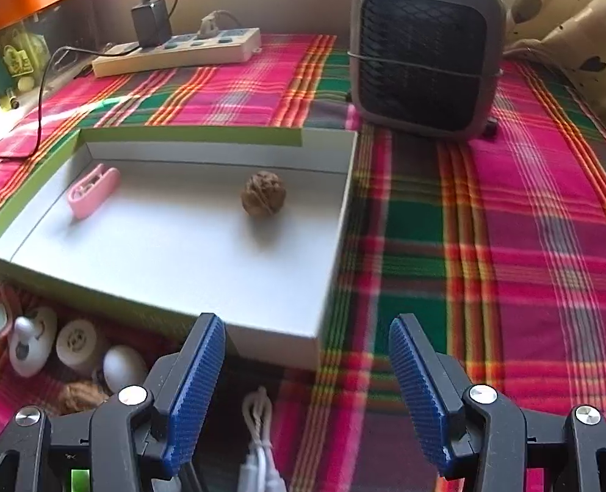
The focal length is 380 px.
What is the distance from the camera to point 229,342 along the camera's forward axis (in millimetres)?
160

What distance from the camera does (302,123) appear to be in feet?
1.014

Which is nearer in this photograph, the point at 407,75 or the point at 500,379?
the point at 500,379

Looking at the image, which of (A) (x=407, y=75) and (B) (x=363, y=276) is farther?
(A) (x=407, y=75)

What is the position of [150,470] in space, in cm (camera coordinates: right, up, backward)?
(-3.2, -4.7, -6.4)

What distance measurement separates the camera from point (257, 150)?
0.257 metres

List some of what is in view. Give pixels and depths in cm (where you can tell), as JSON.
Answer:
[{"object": "heater", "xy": [425, 49], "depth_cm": 22.9}, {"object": "coiled white cable", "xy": [260, 458]}]

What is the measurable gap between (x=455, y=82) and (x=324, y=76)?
182 millimetres

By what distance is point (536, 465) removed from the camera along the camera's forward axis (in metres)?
0.063

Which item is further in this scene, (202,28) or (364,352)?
(202,28)

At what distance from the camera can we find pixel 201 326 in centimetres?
10.6

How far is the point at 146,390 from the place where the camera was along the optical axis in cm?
7.8

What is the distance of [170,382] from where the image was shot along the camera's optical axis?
0.271 feet

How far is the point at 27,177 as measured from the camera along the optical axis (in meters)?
0.299

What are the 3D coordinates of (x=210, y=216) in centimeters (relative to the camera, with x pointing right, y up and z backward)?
(-6.0, 1.9, -23.7)

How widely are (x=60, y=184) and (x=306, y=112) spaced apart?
0.737ft

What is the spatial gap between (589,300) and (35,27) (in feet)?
2.557
